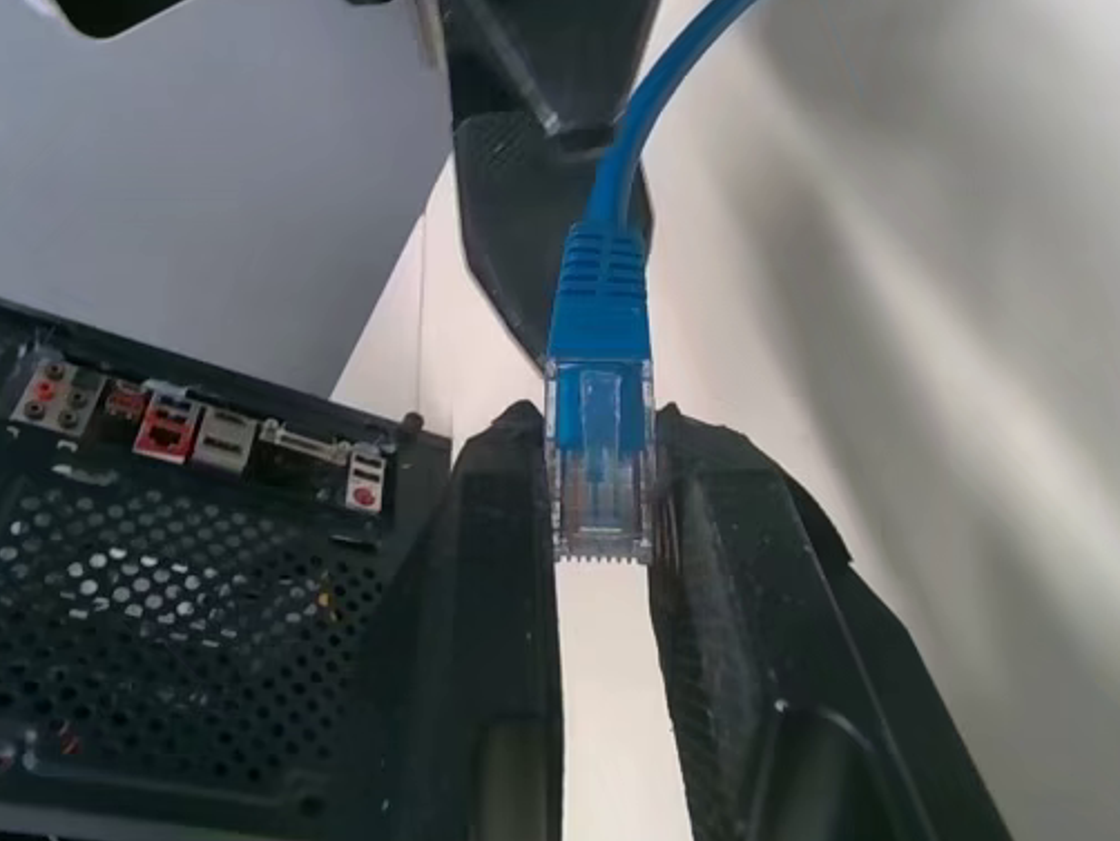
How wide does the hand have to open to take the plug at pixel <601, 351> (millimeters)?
around 11 millimeters
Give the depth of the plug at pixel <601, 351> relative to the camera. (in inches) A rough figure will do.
around 4 inches
